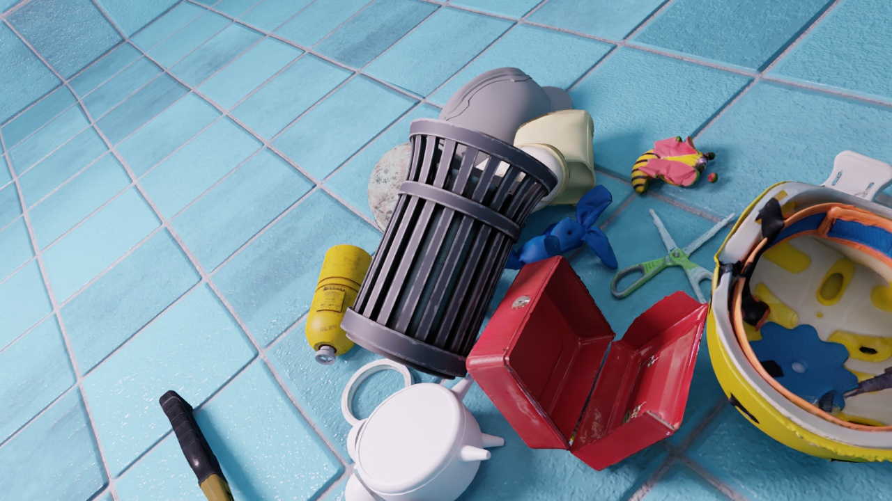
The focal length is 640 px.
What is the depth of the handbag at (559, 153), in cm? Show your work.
Opposite edges: (554, 111), (554, 205)
Actual size ≈ 12.6 cm
Size in pixels = 205 - 111 = 94 px
Distance = focal length * actual size / size in pixels = 640 * 12.6 / 94 = 85.8 cm
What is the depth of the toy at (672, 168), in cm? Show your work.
Opposite edges: (631, 170), (714, 156)
Actual size ≈ 10.6 cm
Size in pixels = sqrt((714 - 631)^2 + (170 - 156)^2) = 84 px
Distance = focal length * actual size / size in pixels = 640 * 10.6 / 84 = 80.8 cm
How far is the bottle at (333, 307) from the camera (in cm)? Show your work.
Opposite edges: (348, 244), (323, 364)
Actual size ≈ 16.2 cm
Size in pixels = sqrt((348 - 323)^2 + (364 - 244)^2) = 123 px
Distance = focal length * actual size / size in pixels = 640 * 16.2 / 123 = 84.3 cm
